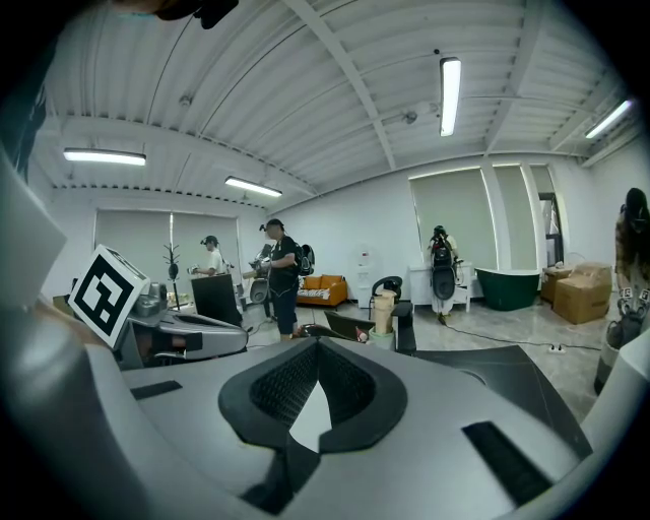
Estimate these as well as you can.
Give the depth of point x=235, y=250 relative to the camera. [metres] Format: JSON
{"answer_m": 3.71}
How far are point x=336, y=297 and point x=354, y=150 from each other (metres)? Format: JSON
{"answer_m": 2.67}
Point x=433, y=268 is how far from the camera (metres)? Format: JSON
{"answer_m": 1.88}
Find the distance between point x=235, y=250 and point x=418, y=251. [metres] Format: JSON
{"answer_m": 4.24}
